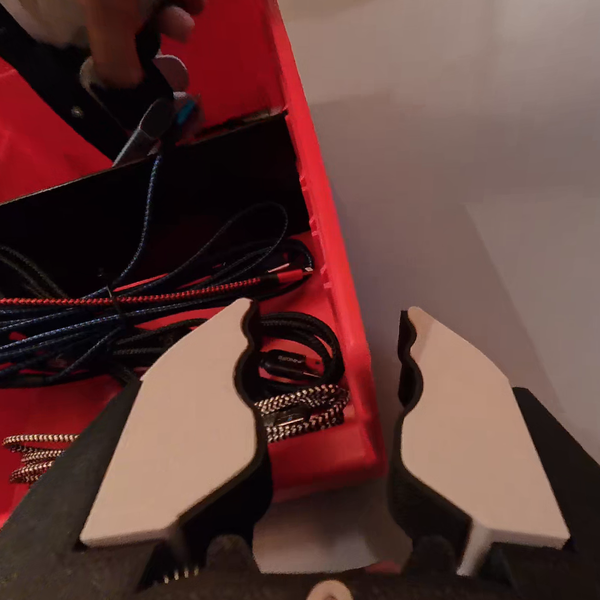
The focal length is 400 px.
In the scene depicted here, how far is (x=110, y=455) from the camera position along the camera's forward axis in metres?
0.08

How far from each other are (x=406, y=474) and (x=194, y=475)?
0.125 feet

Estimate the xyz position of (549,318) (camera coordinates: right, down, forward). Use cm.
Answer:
(11.9, 0.9, 17.6)

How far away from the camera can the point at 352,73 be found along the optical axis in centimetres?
32.4

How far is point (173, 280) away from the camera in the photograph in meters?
0.20

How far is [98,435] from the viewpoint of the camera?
0.08 metres

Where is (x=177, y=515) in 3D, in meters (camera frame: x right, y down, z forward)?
(-0.019, 0.035, 0.063)

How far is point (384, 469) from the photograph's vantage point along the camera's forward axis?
0.404 feet

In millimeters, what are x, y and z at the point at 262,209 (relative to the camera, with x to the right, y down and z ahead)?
(-17, -46, 216)

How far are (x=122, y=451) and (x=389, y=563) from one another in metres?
0.12

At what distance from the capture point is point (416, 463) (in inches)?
2.69

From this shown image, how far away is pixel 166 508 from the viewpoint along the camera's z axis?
0.07 meters

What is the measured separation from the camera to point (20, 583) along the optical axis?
5.7 centimetres

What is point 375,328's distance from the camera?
20.1 cm
